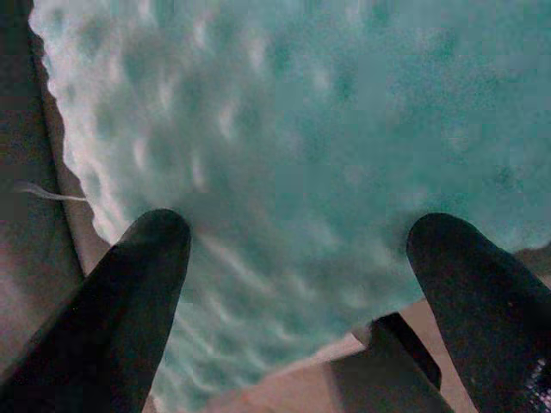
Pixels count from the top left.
> What's the range from the camera to the dimpled cover located at (327, 154)?
About 9.1 centimeters.
> What's the range from the camera to pixel (396, 182)?
About 9.5 centimeters.
> What's the range from the camera to pixel (323, 46)?
About 8.4 centimeters.
